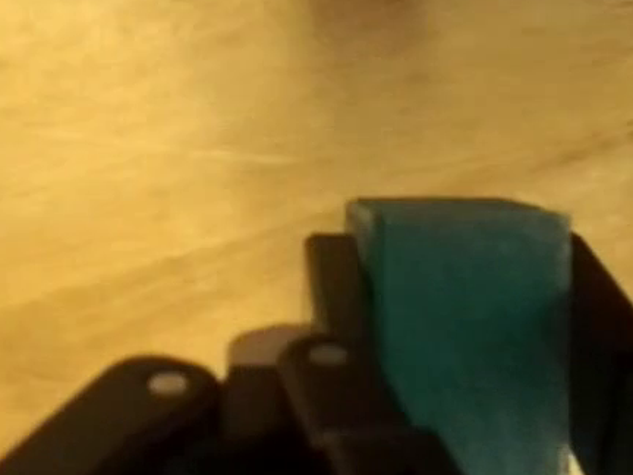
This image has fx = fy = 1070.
Question: Please tell me the depth of the green block at (484, 358) as seen from the camera. Answer in a sentence.
Answer: Relative to the camera, the green block at (484, 358) sits at a depth of 5.8 inches.

Question: How much extra distance from the camera does point (485, 40) have compared with point (427, 333)? Answer in a sentence.
Answer: Behind point (427, 333), at a greater camera distance, sits point (485, 40), by 5.6 inches.

Question: Is it the case that point (541, 232) is closer to the camera than point (34, 351)?
Answer: yes

